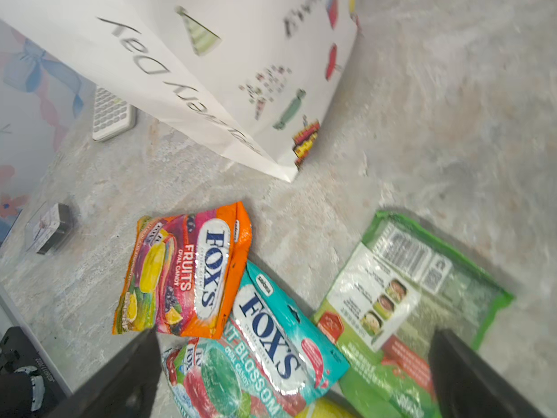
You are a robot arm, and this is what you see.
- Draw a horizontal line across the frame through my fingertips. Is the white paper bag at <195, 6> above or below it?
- The white paper bag at <195, 6> appears above the fingertips in the frame.
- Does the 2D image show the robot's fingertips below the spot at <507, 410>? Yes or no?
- No.
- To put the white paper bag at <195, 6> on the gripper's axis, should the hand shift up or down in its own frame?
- Go up.
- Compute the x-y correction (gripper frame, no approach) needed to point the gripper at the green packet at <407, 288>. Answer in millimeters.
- Shift 99mm to the right and 113mm down.
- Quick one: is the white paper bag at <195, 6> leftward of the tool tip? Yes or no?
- yes
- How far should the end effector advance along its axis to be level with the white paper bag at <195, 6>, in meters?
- Approx. 0.117m.
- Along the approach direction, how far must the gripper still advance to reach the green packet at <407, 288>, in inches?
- Around 5.1in forward.
